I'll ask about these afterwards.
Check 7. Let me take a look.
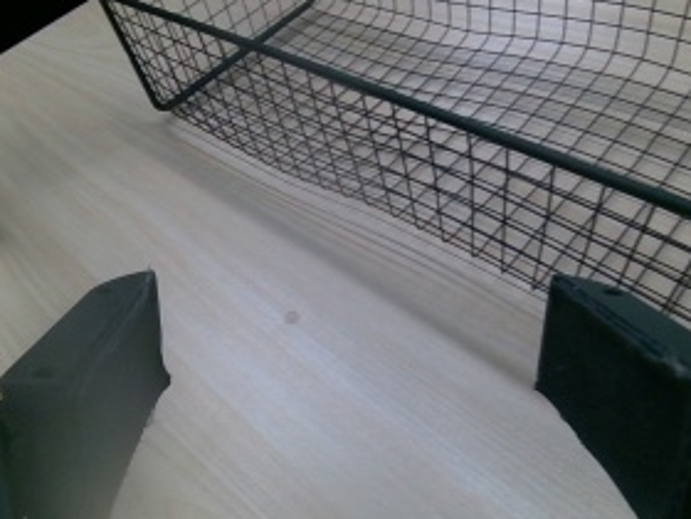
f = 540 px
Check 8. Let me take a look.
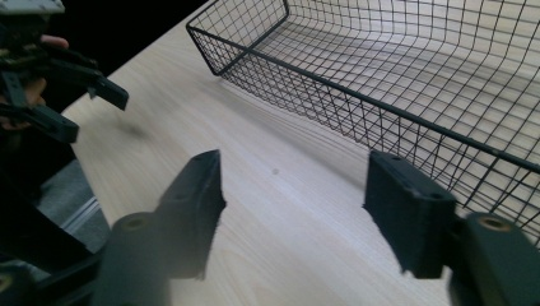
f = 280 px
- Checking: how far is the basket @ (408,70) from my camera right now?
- ~272 millimetres
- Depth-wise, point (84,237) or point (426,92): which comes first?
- point (426,92)
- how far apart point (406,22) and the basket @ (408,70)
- ~77 millimetres
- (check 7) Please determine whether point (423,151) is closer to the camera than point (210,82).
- yes
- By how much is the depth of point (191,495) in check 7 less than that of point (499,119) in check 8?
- 37 millimetres
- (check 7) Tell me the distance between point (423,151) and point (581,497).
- ~166 millimetres
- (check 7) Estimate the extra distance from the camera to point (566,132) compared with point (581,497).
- ~96 millimetres
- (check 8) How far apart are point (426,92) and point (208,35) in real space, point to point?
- ~214 millimetres
